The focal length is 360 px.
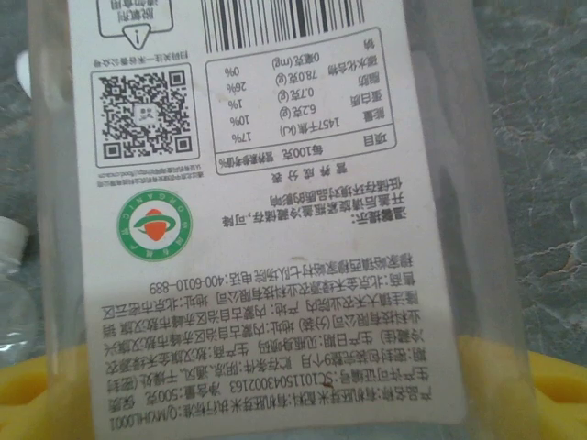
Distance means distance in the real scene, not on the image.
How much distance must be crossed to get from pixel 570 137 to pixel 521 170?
0.029 metres

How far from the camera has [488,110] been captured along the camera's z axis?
168mm

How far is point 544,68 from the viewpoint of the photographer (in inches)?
7.14

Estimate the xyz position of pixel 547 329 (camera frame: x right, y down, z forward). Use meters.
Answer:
(0.107, 0.048, 0.152)

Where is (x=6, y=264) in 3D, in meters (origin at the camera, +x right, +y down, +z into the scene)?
(-0.156, 0.026, 0.191)

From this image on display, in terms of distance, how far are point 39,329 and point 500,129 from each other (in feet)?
0.849

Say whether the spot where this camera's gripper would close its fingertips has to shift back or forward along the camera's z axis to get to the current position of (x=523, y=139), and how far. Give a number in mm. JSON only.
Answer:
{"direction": "forward", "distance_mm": 80}

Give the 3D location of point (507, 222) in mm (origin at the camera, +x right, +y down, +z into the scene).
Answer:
(98, 2, 165)

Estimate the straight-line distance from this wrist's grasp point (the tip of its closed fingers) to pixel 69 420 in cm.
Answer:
5.2

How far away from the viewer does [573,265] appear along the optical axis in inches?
6.17

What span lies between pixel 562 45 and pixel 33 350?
12.46 inches

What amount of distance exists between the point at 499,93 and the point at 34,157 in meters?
0.268

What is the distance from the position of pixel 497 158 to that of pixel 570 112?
4.6 centimetres

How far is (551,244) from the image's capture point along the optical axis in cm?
16.0

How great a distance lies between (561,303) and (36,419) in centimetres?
18.4

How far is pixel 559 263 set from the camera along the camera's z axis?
158 mm

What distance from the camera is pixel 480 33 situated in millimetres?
192

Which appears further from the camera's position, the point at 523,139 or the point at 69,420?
the point at 523,139

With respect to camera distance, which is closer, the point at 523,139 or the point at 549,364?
the point at 549,364

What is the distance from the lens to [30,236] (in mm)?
203

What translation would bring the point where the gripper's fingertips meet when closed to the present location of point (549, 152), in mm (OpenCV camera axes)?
(121, -66, 77)

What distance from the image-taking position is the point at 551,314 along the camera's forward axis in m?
0.153

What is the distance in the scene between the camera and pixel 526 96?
0.587 ft

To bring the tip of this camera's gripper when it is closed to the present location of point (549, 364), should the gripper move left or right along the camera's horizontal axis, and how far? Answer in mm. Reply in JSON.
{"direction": "right", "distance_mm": 51}
